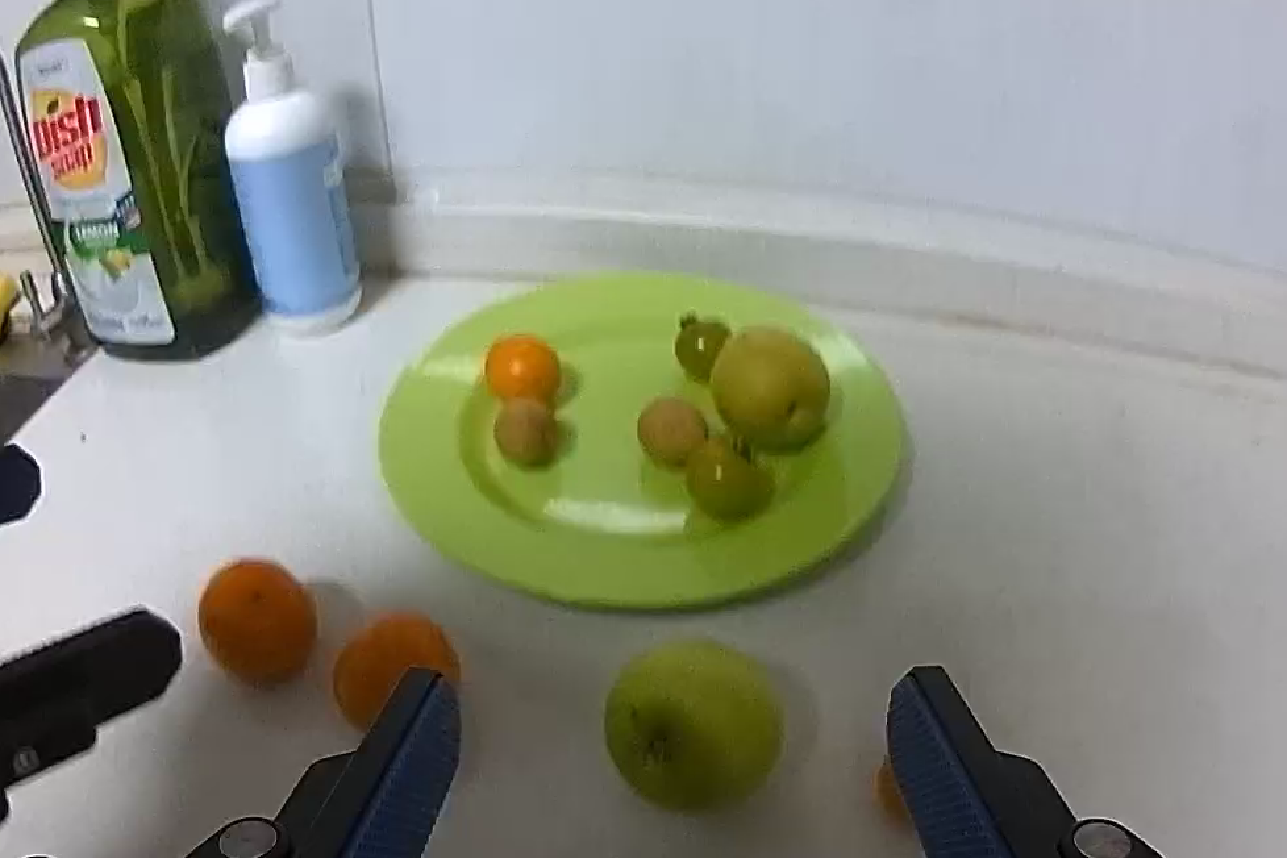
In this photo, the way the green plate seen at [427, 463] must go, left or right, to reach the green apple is right.
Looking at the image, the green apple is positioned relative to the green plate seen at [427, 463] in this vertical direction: down.
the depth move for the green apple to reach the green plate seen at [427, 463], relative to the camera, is farther
